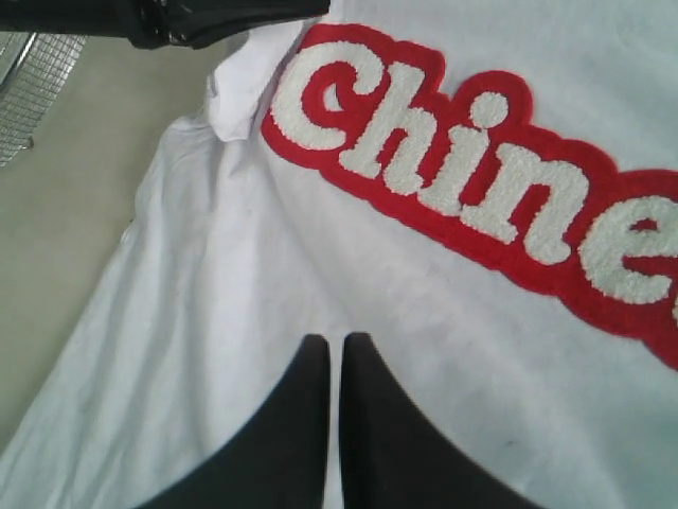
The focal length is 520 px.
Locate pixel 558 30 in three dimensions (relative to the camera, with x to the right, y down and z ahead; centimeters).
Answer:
(10.3, -9.4, 24.6)

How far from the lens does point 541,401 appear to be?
20.8cm

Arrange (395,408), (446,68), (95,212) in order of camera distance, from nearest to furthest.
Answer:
(395,408) → (446,68) → (95,212)

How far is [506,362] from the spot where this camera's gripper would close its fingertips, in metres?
0.12

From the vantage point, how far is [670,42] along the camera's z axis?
22.1 centimetres

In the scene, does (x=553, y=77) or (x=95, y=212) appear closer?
(x=553, y=77)

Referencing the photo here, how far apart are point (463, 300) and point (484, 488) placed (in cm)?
17.5

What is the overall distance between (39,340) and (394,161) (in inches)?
11.11

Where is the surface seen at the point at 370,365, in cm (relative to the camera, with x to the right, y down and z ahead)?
(0.6, 2.5, 9.9)

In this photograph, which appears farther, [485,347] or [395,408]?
[485,347]

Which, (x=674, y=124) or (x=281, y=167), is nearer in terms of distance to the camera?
(x=674, y=124)

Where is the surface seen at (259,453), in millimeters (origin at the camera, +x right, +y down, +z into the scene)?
(-11, 30, 71)

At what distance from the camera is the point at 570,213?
0.729 feet

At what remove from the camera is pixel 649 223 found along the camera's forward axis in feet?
0.68

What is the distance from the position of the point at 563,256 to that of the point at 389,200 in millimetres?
86

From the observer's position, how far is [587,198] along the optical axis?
0.724 ft

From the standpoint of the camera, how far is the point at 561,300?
21.5 centimetres

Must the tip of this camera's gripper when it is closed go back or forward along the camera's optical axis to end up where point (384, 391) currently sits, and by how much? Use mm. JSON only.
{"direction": "back", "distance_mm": 31}

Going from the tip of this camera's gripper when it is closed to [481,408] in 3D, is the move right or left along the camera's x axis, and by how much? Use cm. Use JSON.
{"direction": "right", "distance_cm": 6.0}

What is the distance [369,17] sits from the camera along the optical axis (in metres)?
0.30

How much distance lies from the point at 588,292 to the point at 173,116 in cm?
28.6

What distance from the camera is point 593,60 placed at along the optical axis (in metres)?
0.23

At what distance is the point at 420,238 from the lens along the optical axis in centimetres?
25.2

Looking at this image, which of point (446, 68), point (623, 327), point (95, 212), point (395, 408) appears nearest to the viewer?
point (395, 408)

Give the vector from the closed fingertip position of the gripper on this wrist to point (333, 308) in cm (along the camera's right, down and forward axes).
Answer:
(-0.2, 0.7, 14.5)

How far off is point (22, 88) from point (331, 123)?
267 millimetres

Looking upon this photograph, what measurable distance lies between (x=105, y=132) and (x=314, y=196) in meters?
0.21
